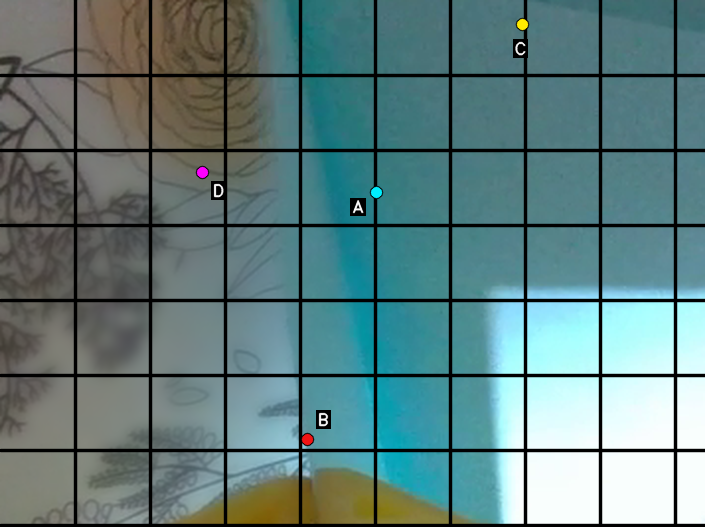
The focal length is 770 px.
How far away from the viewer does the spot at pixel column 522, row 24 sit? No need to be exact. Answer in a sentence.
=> I'd say 12 cm.
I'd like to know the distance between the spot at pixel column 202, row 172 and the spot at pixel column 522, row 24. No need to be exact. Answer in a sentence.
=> They're about 5 cm apart.
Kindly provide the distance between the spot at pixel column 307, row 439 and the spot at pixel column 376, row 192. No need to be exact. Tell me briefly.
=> Roughly 4 cm in a straight line.
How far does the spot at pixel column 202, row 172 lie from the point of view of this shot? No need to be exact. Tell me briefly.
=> Depth: 10 cm.
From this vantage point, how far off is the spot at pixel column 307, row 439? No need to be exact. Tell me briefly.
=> Looks like 12 cm.
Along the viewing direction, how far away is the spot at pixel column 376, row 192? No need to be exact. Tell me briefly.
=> About 12 cm from the camera.
